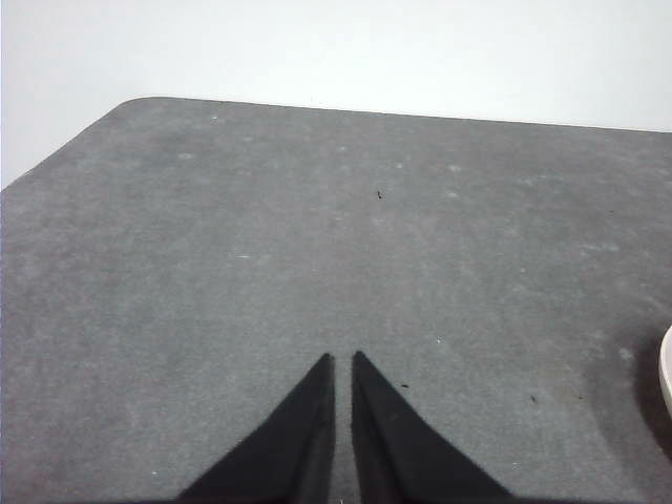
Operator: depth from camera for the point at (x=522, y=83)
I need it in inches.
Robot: 26.6 inches
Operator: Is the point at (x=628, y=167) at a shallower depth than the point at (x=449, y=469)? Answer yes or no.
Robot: no
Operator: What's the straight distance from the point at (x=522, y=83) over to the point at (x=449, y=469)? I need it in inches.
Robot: 27.7 inches
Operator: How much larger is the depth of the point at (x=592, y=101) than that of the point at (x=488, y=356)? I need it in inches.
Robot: 15.4 inches
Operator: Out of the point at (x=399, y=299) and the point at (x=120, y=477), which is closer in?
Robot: the point at (x=120, y=477)
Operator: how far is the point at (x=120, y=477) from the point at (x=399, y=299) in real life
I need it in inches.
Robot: 7.8 inches
